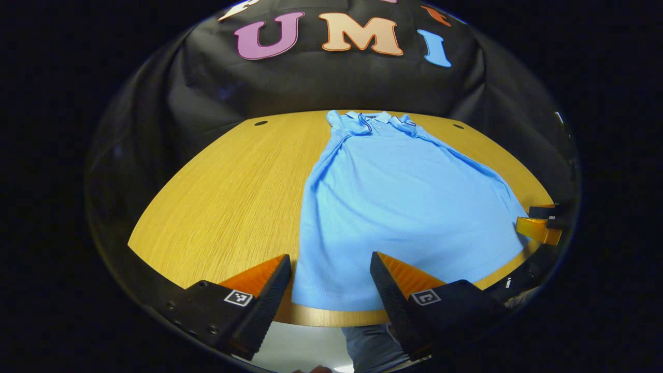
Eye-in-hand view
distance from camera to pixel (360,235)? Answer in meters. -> 0.166
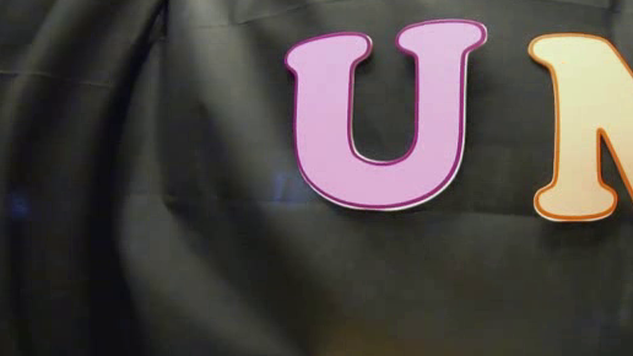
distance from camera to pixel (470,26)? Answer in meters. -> 0.489
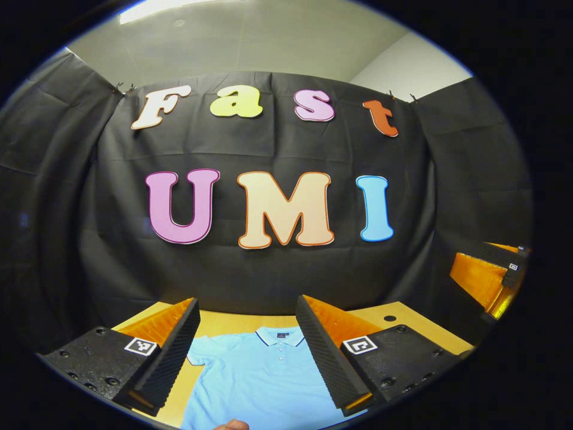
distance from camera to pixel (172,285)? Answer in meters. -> 0.595
